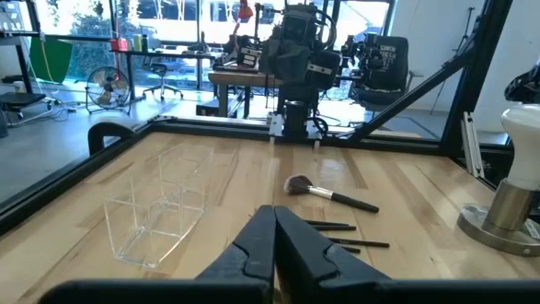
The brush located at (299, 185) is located 40 cm from the end effector's fingertips.
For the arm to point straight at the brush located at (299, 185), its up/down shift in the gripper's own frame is 14 cm down.
